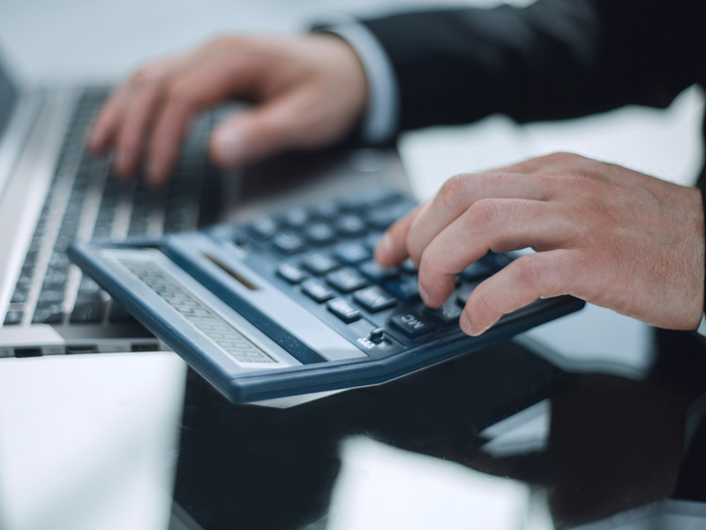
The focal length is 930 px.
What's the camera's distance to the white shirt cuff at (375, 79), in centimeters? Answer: roughly 57.6 centimeters
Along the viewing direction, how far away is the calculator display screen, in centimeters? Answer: roughly 36.3 centimeters
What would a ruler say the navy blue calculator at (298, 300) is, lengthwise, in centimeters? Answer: roughly 20.6 centimeters
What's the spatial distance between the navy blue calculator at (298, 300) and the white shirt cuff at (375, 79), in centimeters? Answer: roughly 23.6 centimeters
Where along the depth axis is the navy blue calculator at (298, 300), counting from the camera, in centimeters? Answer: roughly 38.1 centimeters
